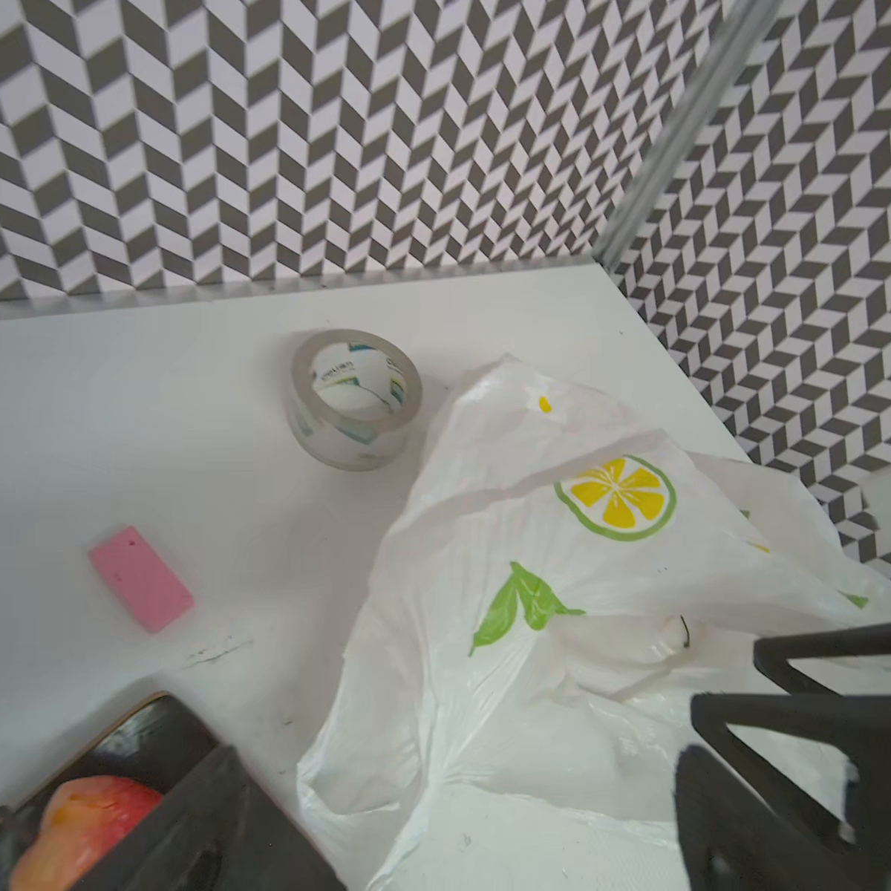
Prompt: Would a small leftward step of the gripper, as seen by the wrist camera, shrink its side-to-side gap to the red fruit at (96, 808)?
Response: Yes.

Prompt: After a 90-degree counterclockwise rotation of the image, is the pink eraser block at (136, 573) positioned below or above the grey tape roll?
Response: Below.

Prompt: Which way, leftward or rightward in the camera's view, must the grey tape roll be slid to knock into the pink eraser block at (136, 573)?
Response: Leftward.

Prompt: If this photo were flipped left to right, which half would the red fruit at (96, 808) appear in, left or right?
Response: Right.

